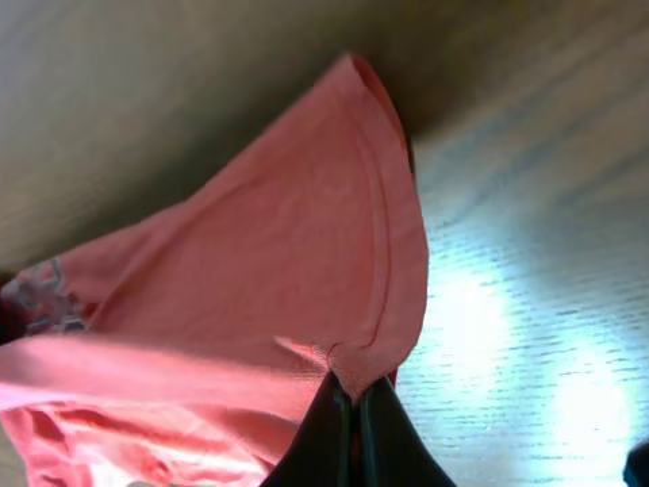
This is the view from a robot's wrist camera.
Depth reading at the point at (315, 125)? Answer: 221mm
Does the point at (222, 282) fall at a range of less than 600mm from the camera? True or false? Answer: true
Checking: how far is the point at (591, 432) from my camera right now? Answer: 221mm
Taking depth into account, what's the distance between the point at (410, 27) and the point at (479, 131)? Answer: 54mm
I wonder if the point at (450, 309) is further away from the camera than the point at (410, 27). True or false? Answer: true
How far from the point at (591, 432) is the point at (334, 115)? Answer: 211mm
Need depth of the point at (334, 115) from the camera. Answer: 214mm
Please tell me the depth of the point at (479, 131) as seen from the camera. Answer: 189mm
